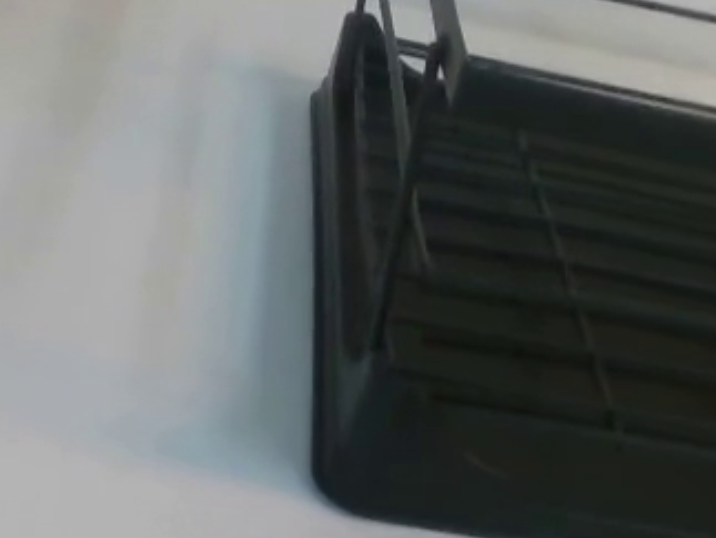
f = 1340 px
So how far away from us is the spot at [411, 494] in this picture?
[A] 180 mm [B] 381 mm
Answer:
B
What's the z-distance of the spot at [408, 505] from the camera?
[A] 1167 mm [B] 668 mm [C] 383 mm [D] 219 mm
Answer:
C
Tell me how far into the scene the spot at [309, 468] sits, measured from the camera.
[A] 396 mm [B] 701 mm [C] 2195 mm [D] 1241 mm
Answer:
A
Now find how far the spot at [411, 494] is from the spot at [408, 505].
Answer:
4 mm
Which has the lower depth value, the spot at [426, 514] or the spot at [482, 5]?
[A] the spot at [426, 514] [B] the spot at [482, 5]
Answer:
A
